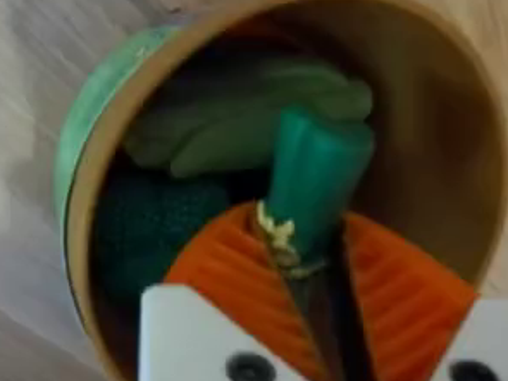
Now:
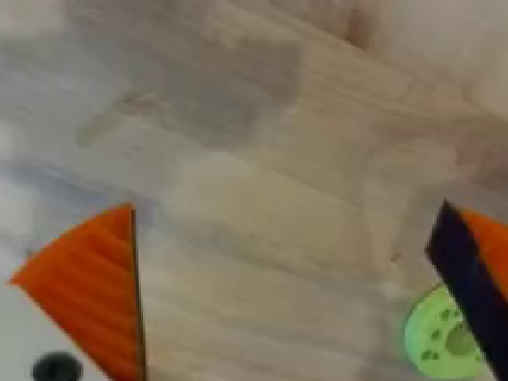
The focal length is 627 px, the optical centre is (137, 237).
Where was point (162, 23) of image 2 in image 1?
out of view
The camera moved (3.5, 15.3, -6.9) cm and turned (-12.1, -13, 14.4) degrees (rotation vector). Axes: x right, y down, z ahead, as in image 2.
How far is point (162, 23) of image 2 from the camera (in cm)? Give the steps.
Match in image 1: out of view, so can't triangulate
Depth ≈ 36.5 cm
